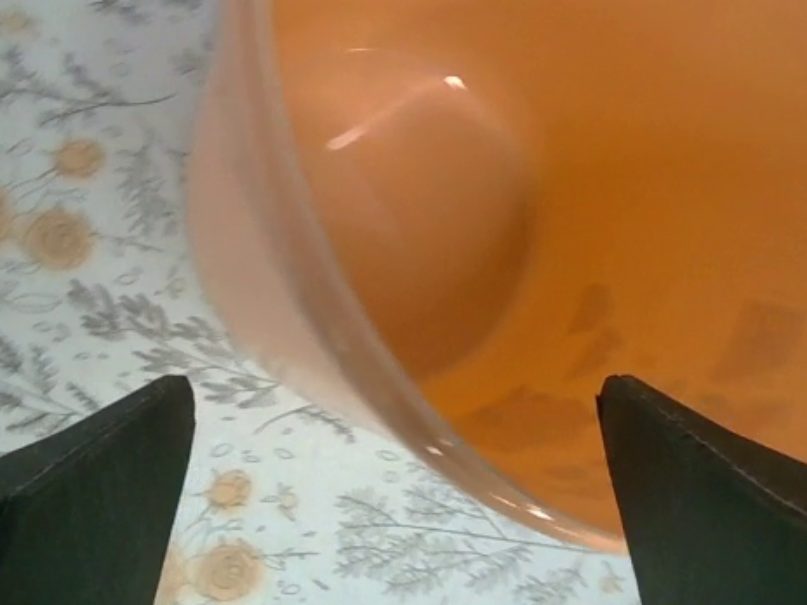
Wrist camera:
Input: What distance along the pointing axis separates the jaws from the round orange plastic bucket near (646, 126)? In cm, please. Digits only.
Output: 17.4
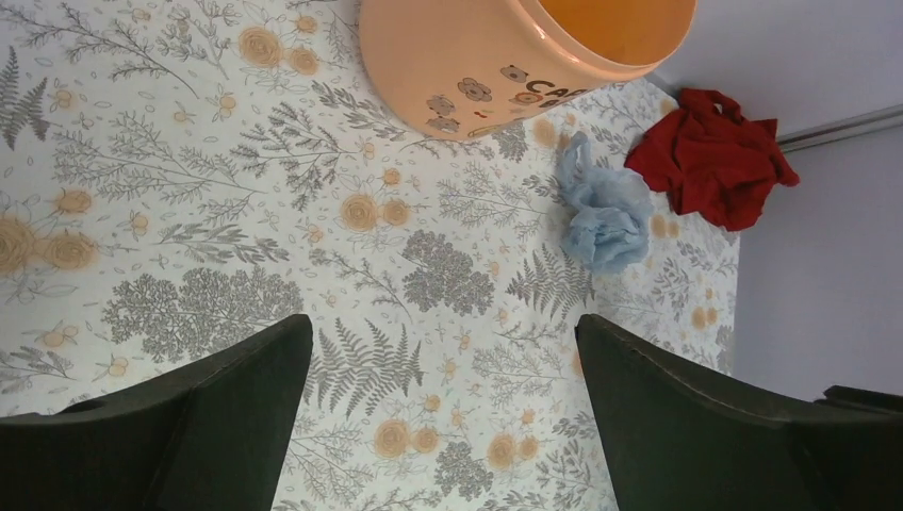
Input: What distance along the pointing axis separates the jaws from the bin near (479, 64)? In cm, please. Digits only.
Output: 26.4
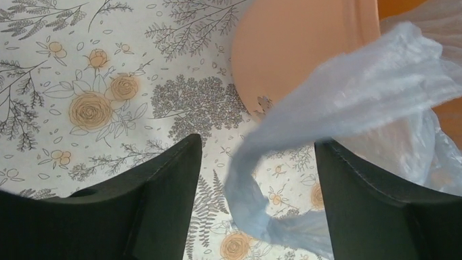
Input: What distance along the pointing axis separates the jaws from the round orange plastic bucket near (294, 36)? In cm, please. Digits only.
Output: 9.9
